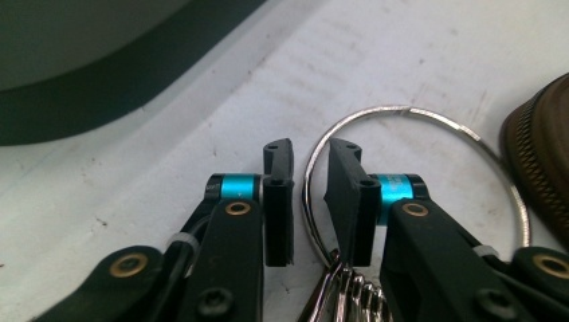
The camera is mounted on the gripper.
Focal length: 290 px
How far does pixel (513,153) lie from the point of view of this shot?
I'd say 0.117 m.
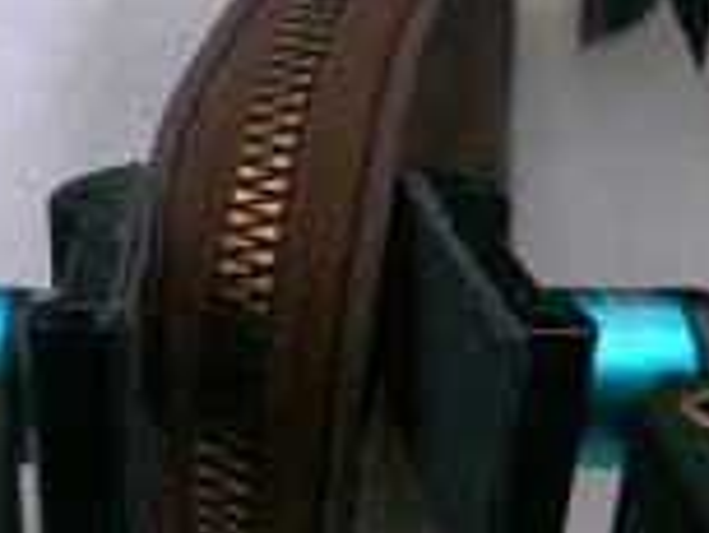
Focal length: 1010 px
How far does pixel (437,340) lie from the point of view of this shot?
I'd say 0.090 m.
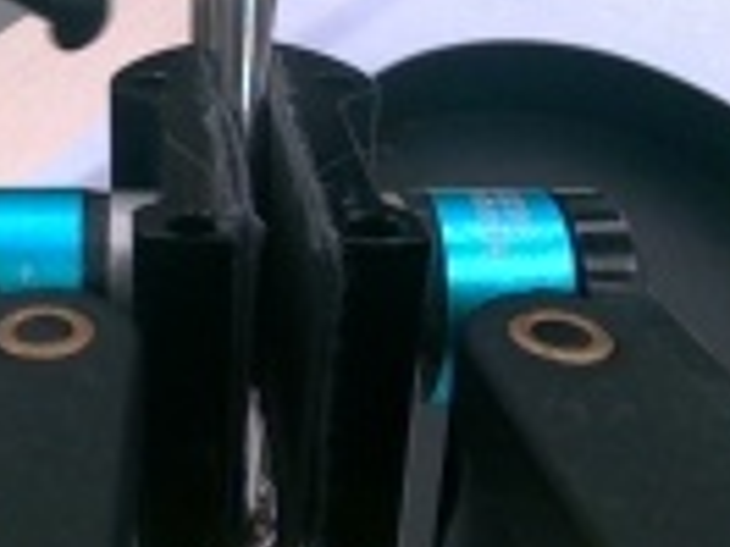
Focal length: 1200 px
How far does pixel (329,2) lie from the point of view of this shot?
I'd say 0.438 m.
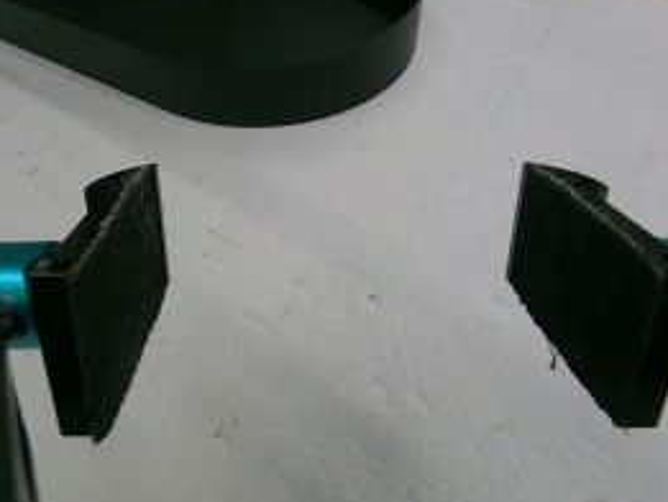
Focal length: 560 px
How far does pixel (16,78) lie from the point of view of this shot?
I'd say 0.260 m.
